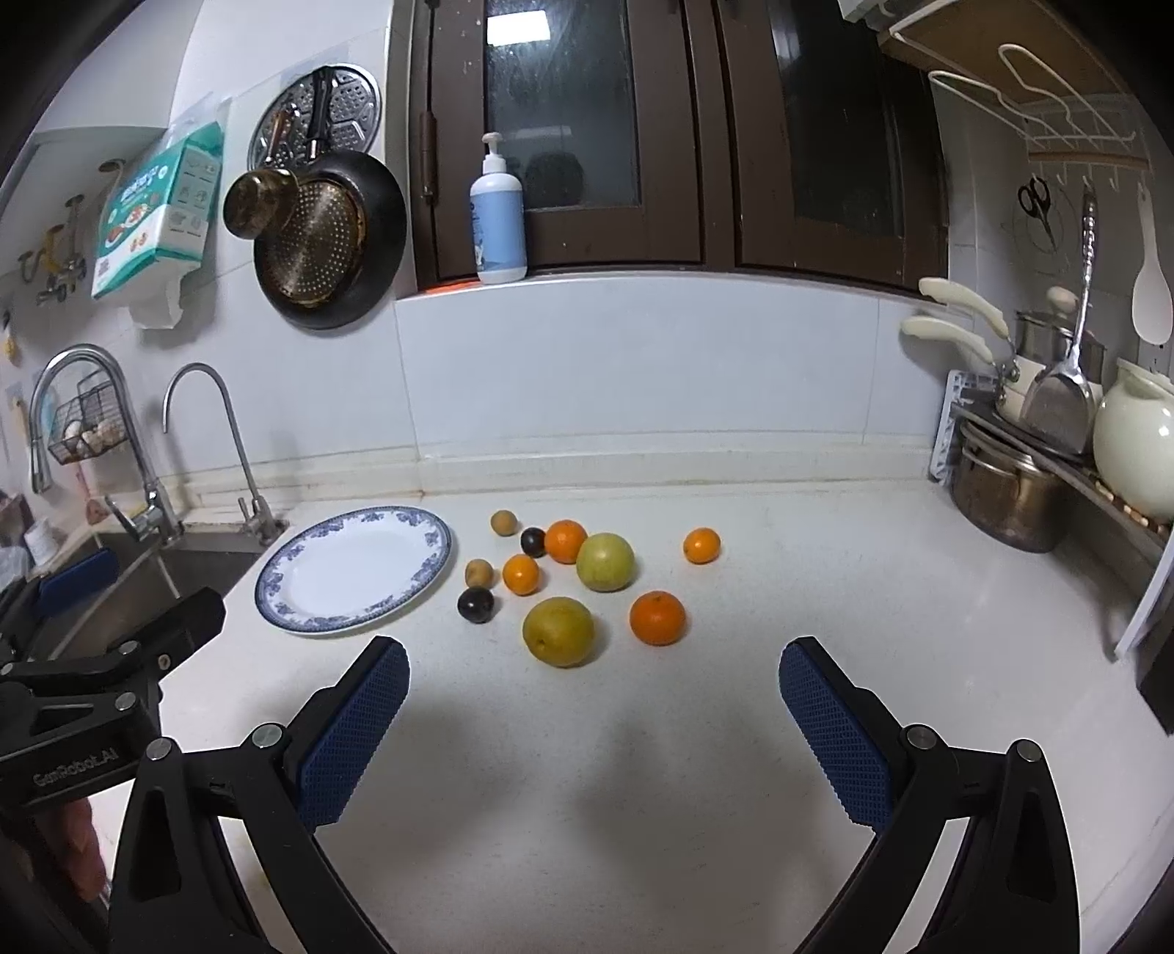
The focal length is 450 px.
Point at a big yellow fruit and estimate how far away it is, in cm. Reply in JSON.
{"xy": [560, 627], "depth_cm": 28.5}
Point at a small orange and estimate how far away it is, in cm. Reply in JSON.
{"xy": [658, 614], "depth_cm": 30.8}
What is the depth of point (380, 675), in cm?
9.1
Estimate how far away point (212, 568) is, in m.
0.442
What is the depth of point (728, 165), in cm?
42.5
